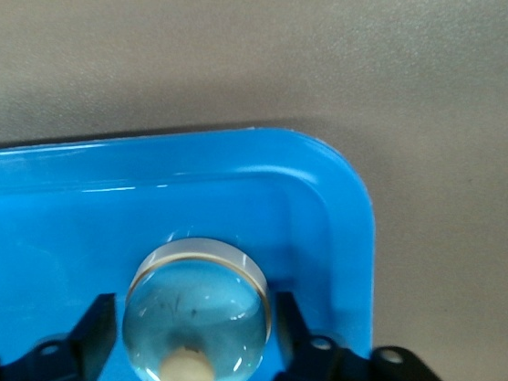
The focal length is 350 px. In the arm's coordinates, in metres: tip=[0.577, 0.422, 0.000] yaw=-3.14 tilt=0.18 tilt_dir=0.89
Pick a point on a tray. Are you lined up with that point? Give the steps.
Tray: at (38, 229)
Going straight down, the gripper lands at: (195, 305)
Gap right in the image: about -0.073 m
Gap up in the image: about 0.035 m
Image right, in the arm's axes = (cos(yaw), sin(yaw)) = (cos(-3.14), sin(-3.14)) = (-1.000, -0.002)
Image up, in the arm's axes = (-sin(yaw), cos(yaw)) = (0.002, -1.000)
Move = gap right * image right + gap up * image up = -0.073 * (-1.000, -0.002) + 0.035 * (0.002, -1.000) = (0.073, -0.035) m
New position = tip + move = (0.577, 0.422) + (0.073, -0.035) = (0.650, 0.387) m
Length of the move = sqrt(0.073^2 + (-0.035)^2) = 0.081 m
Lined up (within 0.02 m)? 0.081 >= 0.02, so no
